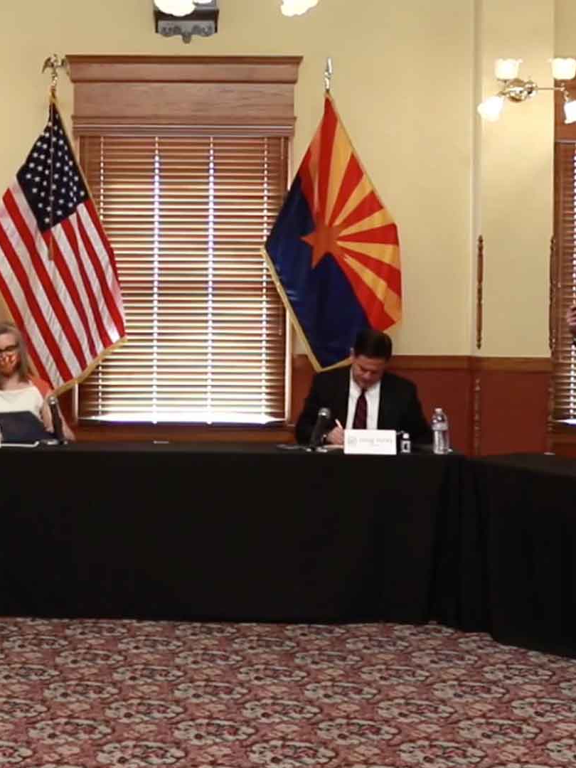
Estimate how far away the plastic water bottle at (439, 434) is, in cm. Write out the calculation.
Edge pixels: (438, 407), (442, 454)
Actual size across the view ≈ 19.5 cm
Size in pixels = √((442 − 438)² + (454 − 407)²) = 47 px
Focal length ≈ 1300 px
Depth = focal length × actual size / size in pixels = 1300 × 19.5 / 47 = 539.4 cm
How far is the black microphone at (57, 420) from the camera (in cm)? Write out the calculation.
Edge pixels: (53, 396), (60, 444)
Actual size across the view ≈ 21.3 cm
Size in pixels = √((60 − 53)² + (444 − 396)²) = 49 px
Depth = focal length × actual size / size in pixels = 1300 × 21.3 / 49 = 565.1 cm
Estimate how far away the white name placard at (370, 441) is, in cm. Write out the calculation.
Edge pixels: (343, 442), (397, 443)
Actual size across the view ≈ 21.7 cm
Size in pixels = √((397 − 343)² + (443 − 442)²) = 54 px
Depth = focal length × actual size / size in pixels = 1300 × 21.7 / 54 = 522.4 cm
